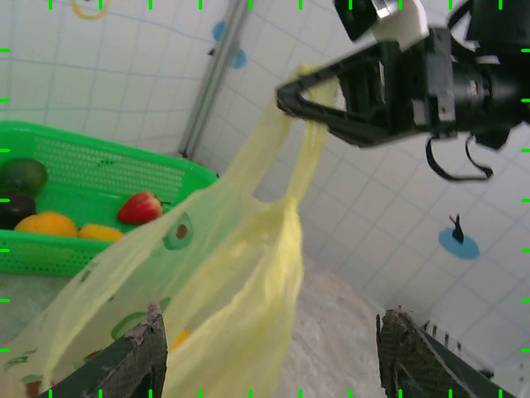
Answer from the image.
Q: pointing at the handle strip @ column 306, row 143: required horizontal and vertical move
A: right by 26 millimeters and up by 0 millimeters
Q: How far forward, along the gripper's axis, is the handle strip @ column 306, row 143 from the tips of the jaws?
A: about 179 millimeters
